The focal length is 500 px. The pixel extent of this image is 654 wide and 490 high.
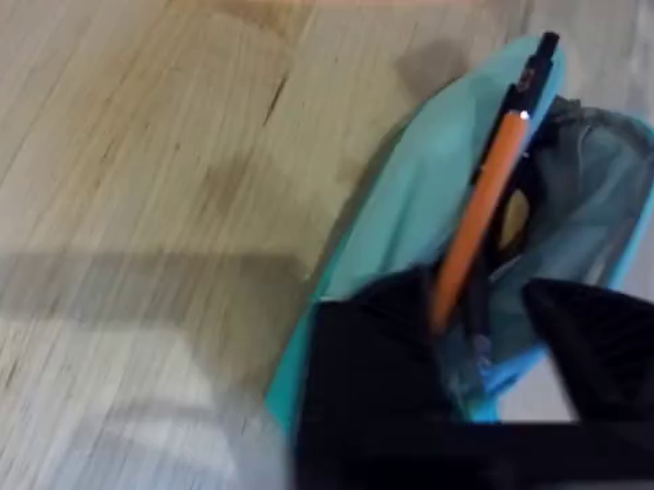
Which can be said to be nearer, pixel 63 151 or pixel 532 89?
pixel 532 89

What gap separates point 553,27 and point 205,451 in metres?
0.345

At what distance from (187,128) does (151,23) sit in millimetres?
56

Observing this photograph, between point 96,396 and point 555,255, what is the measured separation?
211 mm

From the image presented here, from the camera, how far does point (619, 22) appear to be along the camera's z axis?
14.23 inches

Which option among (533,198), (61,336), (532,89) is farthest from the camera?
(533,198)

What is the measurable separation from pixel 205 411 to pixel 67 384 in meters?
0.059

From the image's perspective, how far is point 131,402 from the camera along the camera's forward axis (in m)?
0.226

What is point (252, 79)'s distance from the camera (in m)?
0.269

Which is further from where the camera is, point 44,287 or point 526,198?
point 526,198

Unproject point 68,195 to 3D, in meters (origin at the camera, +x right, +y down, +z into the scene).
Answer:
(-0.116, -0.022, 0.234)

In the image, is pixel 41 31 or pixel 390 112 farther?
pixel 390 112

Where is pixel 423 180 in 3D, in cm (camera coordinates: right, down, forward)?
(4.1, -2.8, 21.0)

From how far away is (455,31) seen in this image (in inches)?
12.37

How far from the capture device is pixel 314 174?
0.269 meters

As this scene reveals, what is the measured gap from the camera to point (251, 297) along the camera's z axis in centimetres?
24.8

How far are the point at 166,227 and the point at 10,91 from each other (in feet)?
0.294

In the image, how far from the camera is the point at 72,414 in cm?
21.9

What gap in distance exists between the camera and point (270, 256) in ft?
0.835

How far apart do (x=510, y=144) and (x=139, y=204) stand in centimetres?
16.9

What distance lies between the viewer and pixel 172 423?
229 mm

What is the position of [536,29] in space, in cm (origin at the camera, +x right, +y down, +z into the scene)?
(14.5, -14.9, 33.5)

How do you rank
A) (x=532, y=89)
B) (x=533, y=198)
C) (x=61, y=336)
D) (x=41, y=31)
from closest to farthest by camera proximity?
(x=532, y=89), (x=61, y=336), (x=41, y=31), (x=533, y=198)
